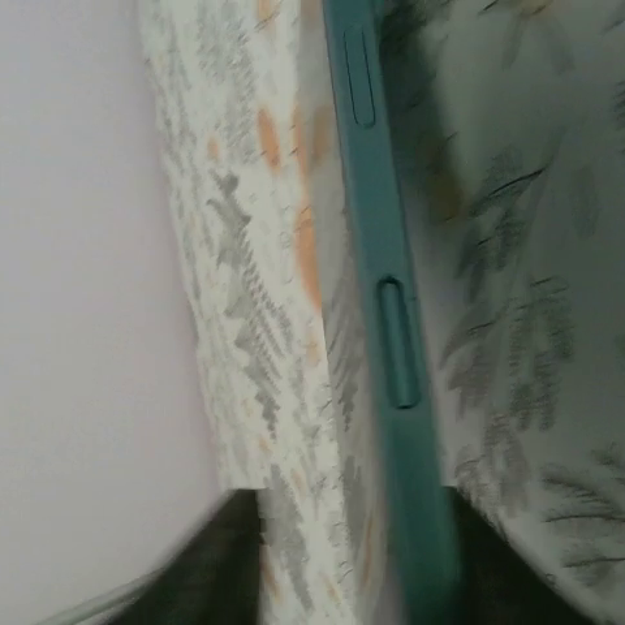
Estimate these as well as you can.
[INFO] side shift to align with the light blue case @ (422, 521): Right 0.4 in.
